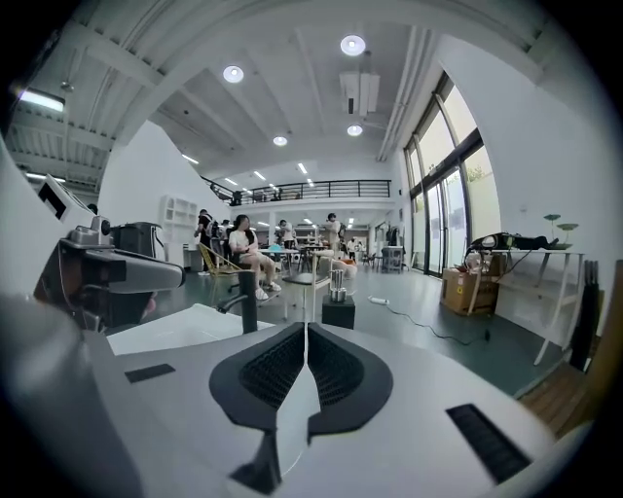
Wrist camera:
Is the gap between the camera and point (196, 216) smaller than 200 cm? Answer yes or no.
No
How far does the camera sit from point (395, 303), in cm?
171.5 cm from the camera.
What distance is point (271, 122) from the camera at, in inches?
Around 181.1 in.
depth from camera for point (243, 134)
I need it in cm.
517.8 cm from the camera.
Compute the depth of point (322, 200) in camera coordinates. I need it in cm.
I'd say 580.1 cm.
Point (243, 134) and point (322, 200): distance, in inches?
About 182.1 in apart.
